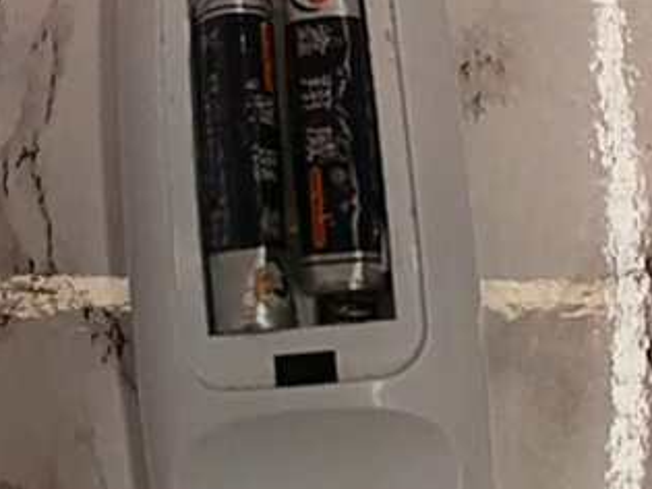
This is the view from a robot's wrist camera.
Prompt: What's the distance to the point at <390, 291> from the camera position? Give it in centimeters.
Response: I'd estimate 7.8 centimeters.

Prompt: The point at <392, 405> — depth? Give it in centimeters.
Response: Its depth is about 7.6 centimeters.

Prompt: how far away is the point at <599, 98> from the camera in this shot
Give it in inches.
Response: Roughly 3.9 inches.

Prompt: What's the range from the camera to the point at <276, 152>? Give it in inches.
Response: Roughly 3.1 inches from the viewpoint.

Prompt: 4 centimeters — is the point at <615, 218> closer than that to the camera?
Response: No.

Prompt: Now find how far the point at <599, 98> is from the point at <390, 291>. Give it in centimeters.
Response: 5.0 centimeters or so.

